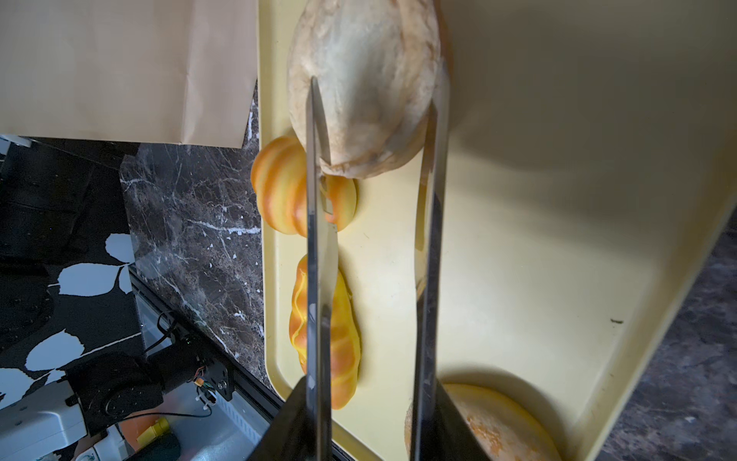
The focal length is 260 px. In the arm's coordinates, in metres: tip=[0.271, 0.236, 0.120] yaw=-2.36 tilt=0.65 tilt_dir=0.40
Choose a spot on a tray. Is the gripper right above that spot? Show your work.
Tray: at (592, 159)
Spot straight below the gripper: (451, 289)
Offset right in the image ~ 0.060 m
Offset up in the image ~ 0.076 m
Image right, in the arm's axes = (cos(yaw), sin(yaw)) = (cos(-2.36), sin(-2.36)) = (-0.710, -0.704)
Image up, in the arm's axes = (-sin(yaw), cos(yaw)) = (0.704, -0.710)
Move = offset right * image right + offset up * image up = 0.060 * (-0.710, -0.704) + 0.076 * (0.704, -0.710) = (0.011, -0.096) m
Target = tip + move = (0.271, 0.236) + (0.011, -0.096) = (0.282, 0.140) m
Distance to move = sqrt(0.011**2 + (-0.096)**2) = 0.097 m
Lined up (within 0.02 m)? 0.097 >= 0.02, so no
